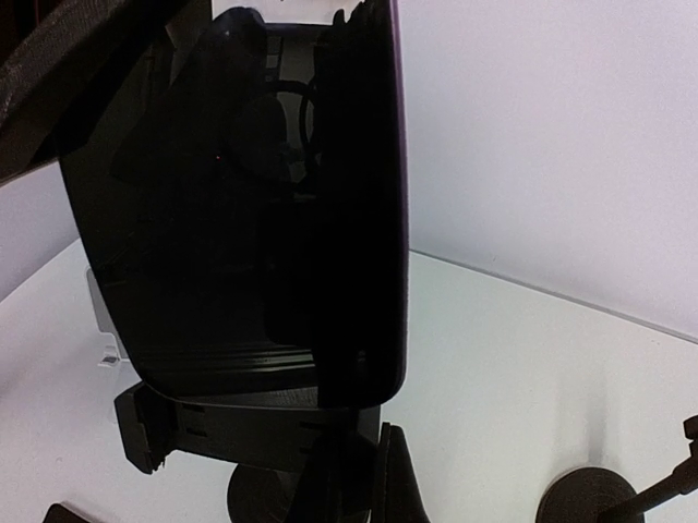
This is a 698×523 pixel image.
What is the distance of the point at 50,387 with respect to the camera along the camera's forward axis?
306 millimetres

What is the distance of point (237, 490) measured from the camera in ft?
0.831

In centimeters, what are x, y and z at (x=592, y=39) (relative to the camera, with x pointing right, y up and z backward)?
(25.6, 22.7, -27.6)

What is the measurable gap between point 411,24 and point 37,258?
0.618 metres

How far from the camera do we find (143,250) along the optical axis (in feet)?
0.217

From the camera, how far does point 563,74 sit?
12.32 inches

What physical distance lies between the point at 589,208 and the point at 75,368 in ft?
2.039

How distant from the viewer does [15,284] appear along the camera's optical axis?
1.383 feet

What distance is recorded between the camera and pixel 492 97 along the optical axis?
1.194 ft

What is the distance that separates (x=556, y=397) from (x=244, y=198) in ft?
1.265

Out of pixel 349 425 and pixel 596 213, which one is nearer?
pixel 349 425

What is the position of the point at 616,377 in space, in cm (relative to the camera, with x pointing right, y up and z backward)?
(31.6, -13.2, -33.6)

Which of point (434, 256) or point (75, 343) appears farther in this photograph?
point (434, 256)

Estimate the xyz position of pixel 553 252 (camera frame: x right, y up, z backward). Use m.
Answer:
(0.278, 0.013, -0.438)

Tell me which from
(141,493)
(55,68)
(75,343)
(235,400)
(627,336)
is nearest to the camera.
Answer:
(55,68)

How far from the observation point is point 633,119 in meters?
0.301

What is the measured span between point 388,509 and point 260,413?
0.141 feet

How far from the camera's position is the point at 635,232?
1.209ft

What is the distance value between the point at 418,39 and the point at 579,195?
0.260 metres

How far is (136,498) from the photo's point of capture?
239 mm

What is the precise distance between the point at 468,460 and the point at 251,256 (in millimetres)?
304

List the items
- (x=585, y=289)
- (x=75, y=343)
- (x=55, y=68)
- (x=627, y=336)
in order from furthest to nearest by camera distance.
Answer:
(x=585, y=289), (x=627, y=336), (x=75, y=343), (x=55, y=68)
